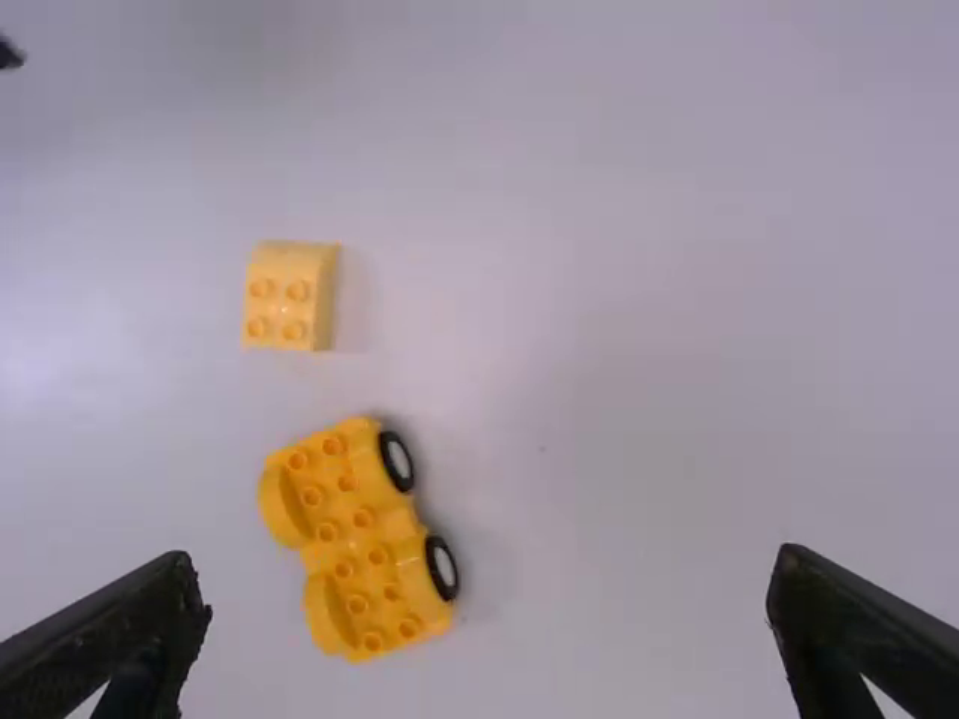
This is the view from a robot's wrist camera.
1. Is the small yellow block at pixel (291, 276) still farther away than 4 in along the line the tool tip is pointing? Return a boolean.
true
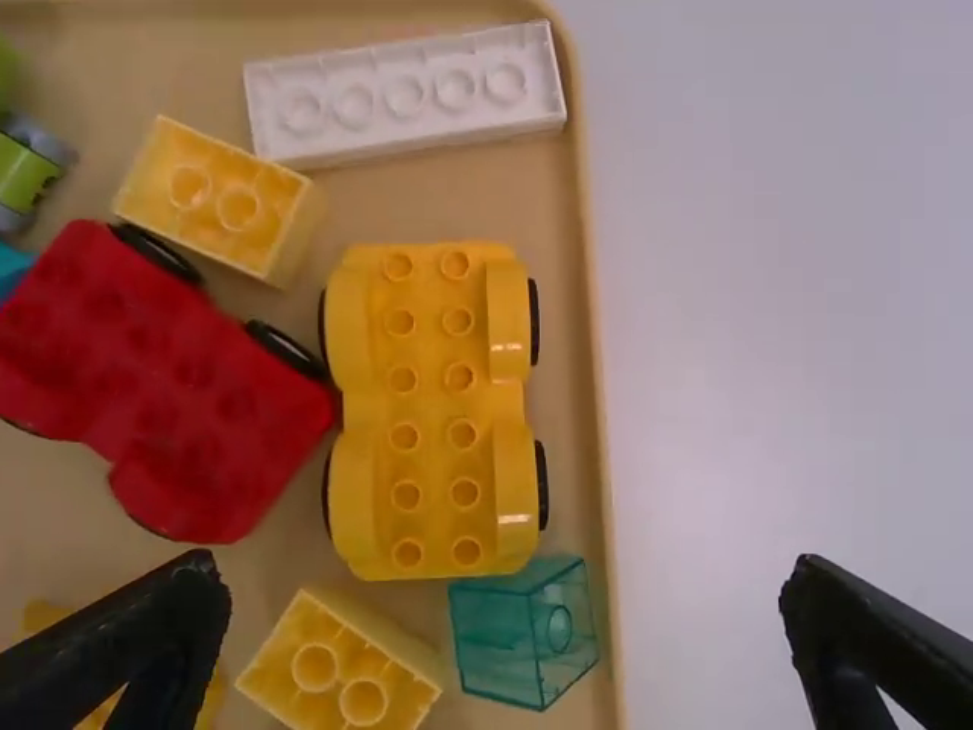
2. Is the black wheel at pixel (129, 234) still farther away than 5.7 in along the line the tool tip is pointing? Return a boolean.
false
